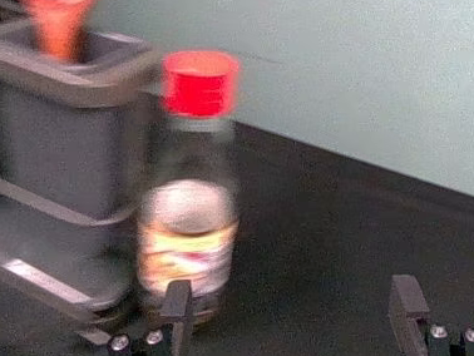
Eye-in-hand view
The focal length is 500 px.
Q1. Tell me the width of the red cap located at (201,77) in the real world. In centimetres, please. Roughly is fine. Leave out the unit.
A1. 3

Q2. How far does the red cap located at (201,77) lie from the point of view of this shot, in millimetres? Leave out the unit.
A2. 219

